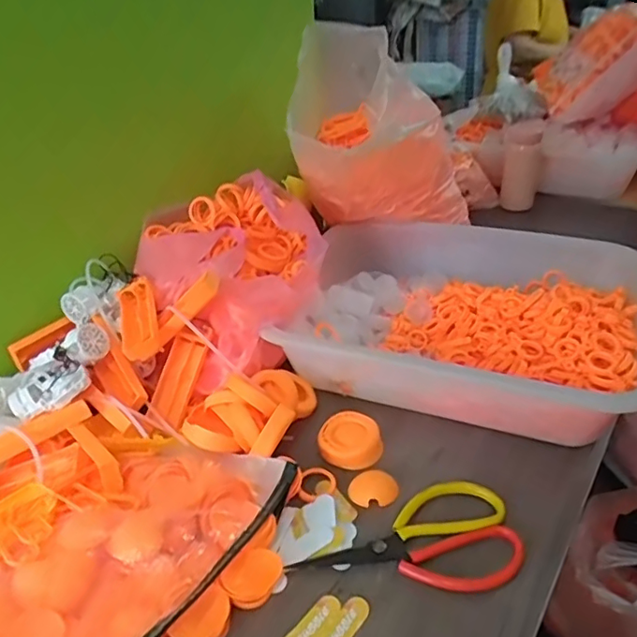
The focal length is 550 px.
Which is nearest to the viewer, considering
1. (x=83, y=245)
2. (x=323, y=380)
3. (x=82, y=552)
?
(x=82, y=552)

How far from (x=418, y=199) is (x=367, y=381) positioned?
0.283 meters

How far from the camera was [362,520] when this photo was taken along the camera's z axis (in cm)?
45.4

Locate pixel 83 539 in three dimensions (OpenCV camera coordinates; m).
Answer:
(-0.161, 0.152, 0.379)

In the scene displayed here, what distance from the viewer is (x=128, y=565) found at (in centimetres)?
36.8

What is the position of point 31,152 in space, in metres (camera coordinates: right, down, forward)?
(-0.471, -0.273, 0.904)

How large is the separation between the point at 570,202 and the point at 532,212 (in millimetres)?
72

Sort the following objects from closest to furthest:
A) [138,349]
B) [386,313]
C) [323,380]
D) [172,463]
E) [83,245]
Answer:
[172,463] → [138,349] → [323,380] → [386,313] → [83,245]

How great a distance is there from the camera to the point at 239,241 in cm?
61.4

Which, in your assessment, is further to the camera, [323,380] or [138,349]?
[323,380]

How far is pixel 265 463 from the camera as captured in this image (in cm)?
46.4

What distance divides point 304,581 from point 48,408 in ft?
0.887

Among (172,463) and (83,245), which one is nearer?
(172,463)

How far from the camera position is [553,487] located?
0.473 m

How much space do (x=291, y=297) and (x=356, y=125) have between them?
12.35 inches

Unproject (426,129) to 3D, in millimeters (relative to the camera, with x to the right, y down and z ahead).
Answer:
(129, -224, 656)

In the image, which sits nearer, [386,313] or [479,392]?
[479,392]

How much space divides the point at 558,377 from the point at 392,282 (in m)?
0.233

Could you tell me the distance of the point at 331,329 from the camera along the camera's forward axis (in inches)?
23.34

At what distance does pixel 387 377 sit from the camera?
51.2 centimetres

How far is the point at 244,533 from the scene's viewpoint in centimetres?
41.1

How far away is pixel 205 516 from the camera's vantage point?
1.351 ft

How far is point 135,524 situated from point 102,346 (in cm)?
19.2
